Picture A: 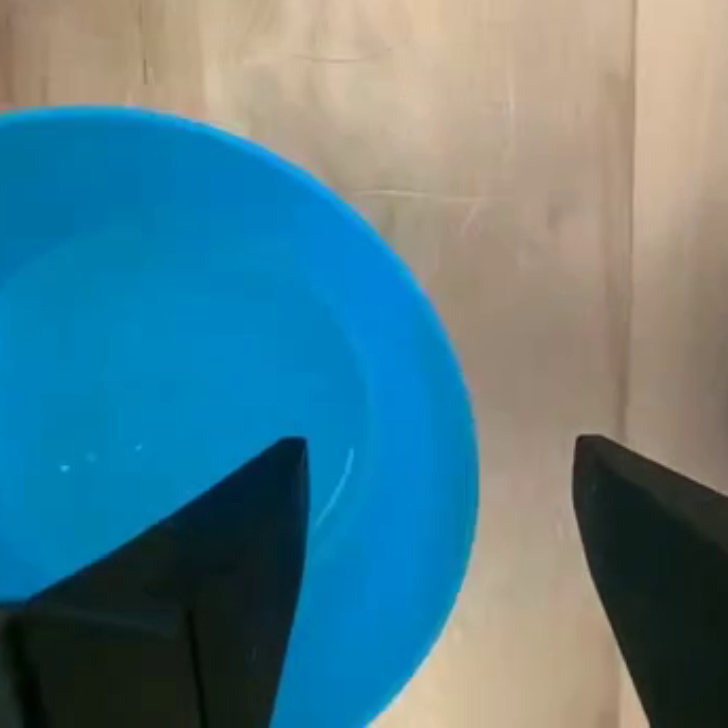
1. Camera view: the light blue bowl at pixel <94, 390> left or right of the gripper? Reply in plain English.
The light blue bowl at pixel <94, 390> is positioned to the gripper's left.
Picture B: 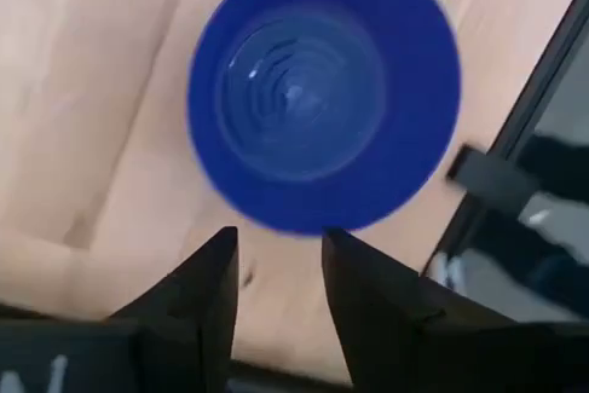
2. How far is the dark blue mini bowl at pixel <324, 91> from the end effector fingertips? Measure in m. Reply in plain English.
The gap between the jaw tips and the dark blue mini bowl at pixel <324, 91> is about 0.121 metres.
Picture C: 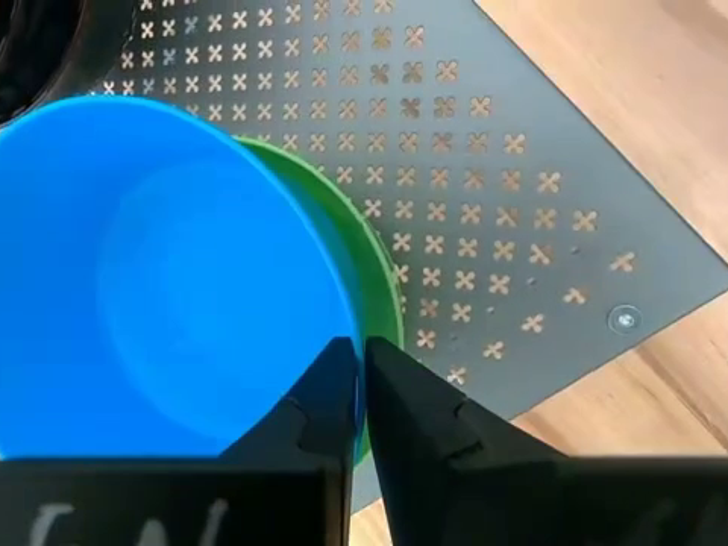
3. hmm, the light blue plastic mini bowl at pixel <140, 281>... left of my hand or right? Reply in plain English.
To center on the light blue plastic mini bowl at pixel <140, 281>, the arm must translate left.
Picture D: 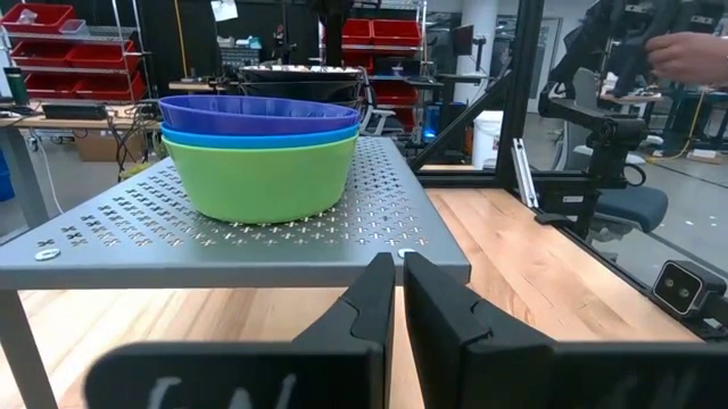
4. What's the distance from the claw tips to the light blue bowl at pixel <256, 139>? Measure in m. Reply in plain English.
From the end effector fingertips to the light blue bowl at pixel <256, 139> it is 0.107 metres.
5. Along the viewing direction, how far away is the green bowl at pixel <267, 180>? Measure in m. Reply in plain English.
The distance from the camera to the green bowl at pixel <267, 180> comes out to 0.192 metres.
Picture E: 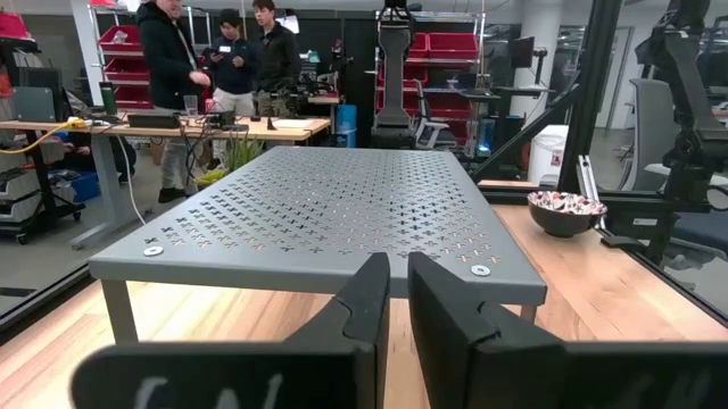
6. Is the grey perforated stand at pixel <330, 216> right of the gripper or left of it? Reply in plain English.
To line up with the grey perforated stand at pixel <330, 216>, the gripper must shift left.
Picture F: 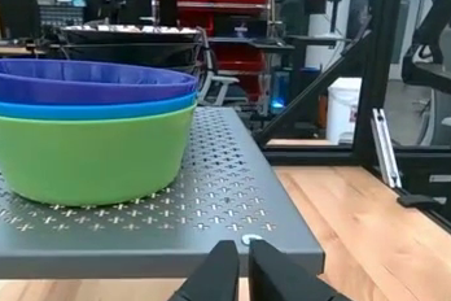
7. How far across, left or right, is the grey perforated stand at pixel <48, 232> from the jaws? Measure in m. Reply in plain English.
Taken left-right from the claw, the grey perforated stand at pixel <48, 232> is located 0.081 metres to the left.
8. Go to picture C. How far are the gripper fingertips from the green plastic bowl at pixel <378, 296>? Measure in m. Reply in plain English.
The green plastic bowl at pixel <378, 296> sits 0.031 metres from the gripper's fingertips.
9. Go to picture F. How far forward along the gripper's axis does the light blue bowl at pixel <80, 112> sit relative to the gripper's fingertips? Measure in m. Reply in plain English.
Measured along the approach axis, the fingertips are short of the light blue bowl at pixel <80, 112> by 0.082 metres.
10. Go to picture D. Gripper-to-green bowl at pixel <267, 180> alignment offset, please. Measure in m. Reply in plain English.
In the plane normal to the approach direction, the tool must move to align with the green bowl at pixel <267, 180> by 0.062 metres to the left and 0.003 metres up.
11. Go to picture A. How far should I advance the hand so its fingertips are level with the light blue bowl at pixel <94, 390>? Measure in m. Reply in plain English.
Along the tool axis, the light blue bowl at pixel <94, 390> sits beyond the tool tip by 0.040 metres.
